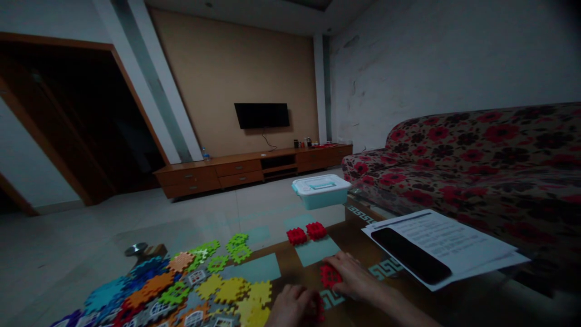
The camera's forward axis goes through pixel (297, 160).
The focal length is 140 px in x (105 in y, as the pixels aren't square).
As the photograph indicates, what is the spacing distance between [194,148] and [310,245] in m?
2.030

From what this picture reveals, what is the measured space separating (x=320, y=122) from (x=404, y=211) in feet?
7.037

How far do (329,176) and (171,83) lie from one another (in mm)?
1987

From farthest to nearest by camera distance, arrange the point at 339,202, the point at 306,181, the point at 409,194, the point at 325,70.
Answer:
the point at 325,70, the point at 409,194, the point at 306,181, the point at 339,202

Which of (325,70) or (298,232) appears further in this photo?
(325,70)

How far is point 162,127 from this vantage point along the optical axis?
5.297 feet

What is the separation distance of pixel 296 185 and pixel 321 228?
26.2 centimetres

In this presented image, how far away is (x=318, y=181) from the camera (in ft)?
2.324

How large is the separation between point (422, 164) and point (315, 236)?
1.369m

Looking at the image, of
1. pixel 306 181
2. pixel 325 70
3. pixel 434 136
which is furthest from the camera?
pixel 325 70

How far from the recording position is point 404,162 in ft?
4.421

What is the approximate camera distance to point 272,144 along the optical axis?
232.5 centimetres

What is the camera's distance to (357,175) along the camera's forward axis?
1.252m

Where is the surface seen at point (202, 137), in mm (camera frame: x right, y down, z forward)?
(-1262, -412, 1903)

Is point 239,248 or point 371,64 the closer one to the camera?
point 239,248

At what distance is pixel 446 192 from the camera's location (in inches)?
30.88

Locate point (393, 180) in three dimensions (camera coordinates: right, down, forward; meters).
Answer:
(0.672, 0.183, 1.005)

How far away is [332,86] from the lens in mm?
2282

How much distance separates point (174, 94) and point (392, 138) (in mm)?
2410

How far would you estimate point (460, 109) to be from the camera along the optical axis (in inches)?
50.00

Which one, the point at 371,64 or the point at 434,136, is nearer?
the point at 434,136

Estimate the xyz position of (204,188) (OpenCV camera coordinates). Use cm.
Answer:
(-116.5, 45.6, 179.8)

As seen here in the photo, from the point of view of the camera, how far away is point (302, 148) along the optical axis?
8.514ft
